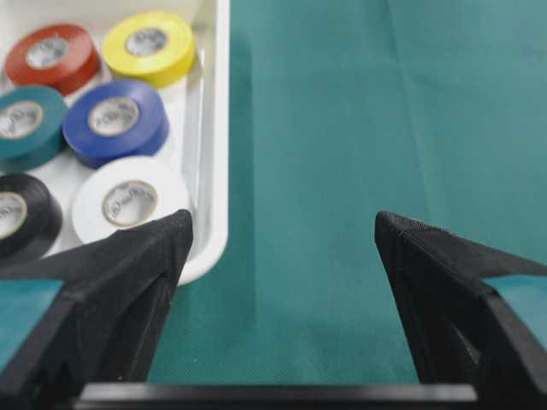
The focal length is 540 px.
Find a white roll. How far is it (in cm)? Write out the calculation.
Pixel: (133, 191)
Edge pixels: (72, 211), (181, 177)
Size in pixels = sqrt((181 - 72)^2 + (211 - 177)^2) = 114 px
Actual size ≈ 7.5 cm
Depth = focal length * actual size / size in pixels = 540 * 7.5 / 114 = 35.5 cm
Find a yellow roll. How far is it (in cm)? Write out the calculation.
Pixel: (150, 47)
Edge pixels: (107, 35), (194, 58)
Size in pixels = sqrt((194 - 107)^2 + (58 - 35)^2) = 90 px
Actual size ≈ 7.6 cm
Depth = focal length * actual size / size in pixels = 540 * 7.6 / 90 = 45.6 cm
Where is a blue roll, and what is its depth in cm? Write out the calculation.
Pixel: (118, 120)
Edge pixels: (64, 134), (164, 110)
Size in pixels = sqrt((164 - 64)^2 + (134 - 110)^2) = 103 px
Actual size ≈ 7.4 cm
Depth = focal length * actual size / size in pixels = 540 * 7.4 / 103 = 38.8 cm
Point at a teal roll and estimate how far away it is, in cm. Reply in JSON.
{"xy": [32, 110], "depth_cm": 42.0}
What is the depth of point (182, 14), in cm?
47.6
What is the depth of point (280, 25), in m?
0.473
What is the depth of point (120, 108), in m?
0.413
